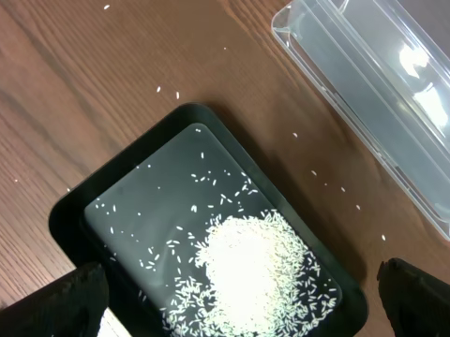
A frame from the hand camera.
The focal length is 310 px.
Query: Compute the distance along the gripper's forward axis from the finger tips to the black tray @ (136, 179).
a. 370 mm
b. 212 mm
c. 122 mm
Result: b. 212 mm
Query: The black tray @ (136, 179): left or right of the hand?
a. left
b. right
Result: a. left
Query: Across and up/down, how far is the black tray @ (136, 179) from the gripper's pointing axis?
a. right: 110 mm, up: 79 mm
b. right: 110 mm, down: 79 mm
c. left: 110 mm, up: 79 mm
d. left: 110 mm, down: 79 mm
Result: d. left: 110 mm, down: 79 mm
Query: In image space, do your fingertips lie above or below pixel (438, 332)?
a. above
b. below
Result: a. above
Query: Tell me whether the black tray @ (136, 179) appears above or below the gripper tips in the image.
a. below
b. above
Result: b. above
